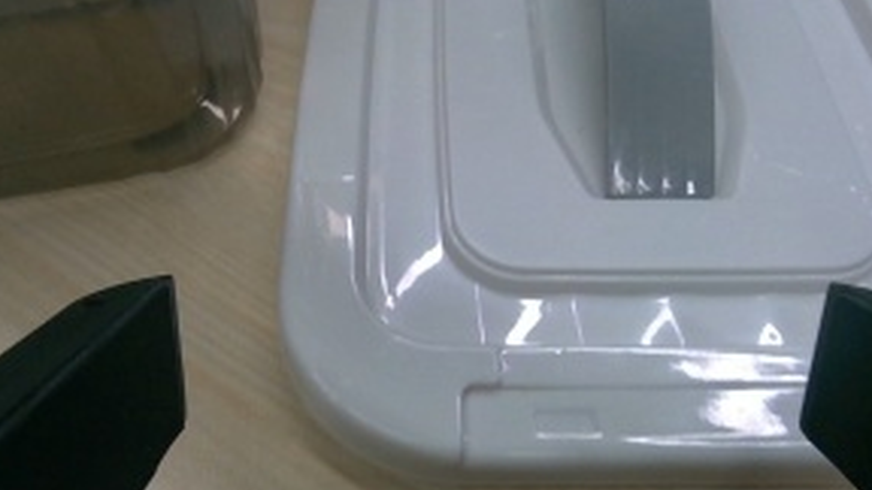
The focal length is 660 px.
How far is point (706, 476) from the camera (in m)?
0.123
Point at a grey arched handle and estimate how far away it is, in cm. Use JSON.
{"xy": [661, 116], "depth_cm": 14.8}
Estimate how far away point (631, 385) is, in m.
0.129
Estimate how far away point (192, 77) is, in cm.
18.1
